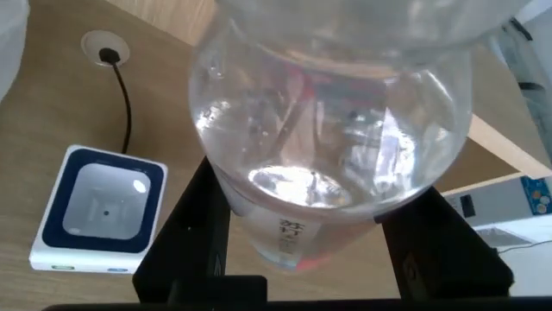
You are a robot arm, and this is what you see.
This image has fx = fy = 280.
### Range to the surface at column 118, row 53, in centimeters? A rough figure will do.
38

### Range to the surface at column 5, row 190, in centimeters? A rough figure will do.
27

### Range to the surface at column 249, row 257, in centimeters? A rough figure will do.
39

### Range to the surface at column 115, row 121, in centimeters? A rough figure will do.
35

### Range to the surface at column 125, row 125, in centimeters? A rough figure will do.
36

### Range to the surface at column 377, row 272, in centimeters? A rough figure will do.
53

